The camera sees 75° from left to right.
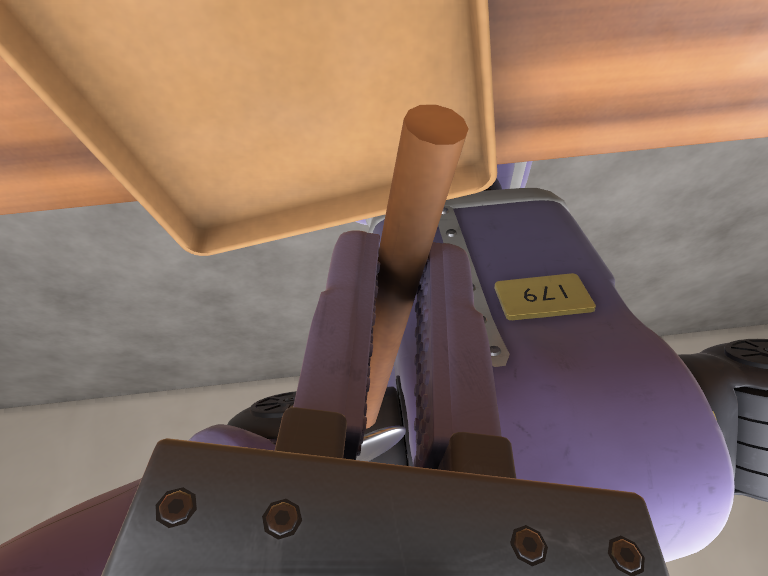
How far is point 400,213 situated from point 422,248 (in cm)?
1.2

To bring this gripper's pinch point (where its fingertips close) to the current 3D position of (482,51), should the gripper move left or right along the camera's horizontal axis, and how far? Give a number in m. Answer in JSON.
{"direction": "right", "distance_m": 0.032}

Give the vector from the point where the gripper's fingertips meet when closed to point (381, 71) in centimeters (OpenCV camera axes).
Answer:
(-0.5, -8.2, 7.5)

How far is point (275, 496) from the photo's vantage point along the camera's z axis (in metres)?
0.06

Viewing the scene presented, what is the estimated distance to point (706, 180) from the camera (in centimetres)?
149.1

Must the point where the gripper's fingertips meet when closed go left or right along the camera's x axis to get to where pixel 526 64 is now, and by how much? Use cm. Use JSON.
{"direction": "right", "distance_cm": 5.7}

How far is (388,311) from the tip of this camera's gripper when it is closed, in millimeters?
13

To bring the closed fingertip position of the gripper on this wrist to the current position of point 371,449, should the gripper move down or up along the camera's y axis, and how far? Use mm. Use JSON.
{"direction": "down", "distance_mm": 76}

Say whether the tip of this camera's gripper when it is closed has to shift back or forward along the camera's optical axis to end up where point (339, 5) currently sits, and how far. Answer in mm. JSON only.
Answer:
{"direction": "forward", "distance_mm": 52}

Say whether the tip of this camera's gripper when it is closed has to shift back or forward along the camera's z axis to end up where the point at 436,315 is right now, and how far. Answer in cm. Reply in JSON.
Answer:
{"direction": "back", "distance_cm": 2.4}

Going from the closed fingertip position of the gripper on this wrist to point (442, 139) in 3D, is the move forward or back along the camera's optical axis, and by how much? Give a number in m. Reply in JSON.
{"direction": "back", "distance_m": 0.041}

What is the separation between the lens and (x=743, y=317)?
90.59 inches

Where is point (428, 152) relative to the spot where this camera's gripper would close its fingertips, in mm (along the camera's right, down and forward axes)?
(4, -17, -40)

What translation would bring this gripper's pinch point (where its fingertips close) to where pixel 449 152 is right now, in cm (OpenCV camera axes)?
(0.8, -1.7, -4.0)

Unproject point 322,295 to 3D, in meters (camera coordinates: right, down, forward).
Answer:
(-0.013, 0.002, 0.105)

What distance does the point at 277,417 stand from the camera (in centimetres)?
31.0

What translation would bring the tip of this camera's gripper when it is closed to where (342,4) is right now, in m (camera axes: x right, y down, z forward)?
(-0.019, -0.096, 0.052)

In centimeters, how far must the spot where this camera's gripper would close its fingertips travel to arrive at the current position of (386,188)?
12.9

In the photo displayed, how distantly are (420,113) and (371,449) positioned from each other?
0.526ft
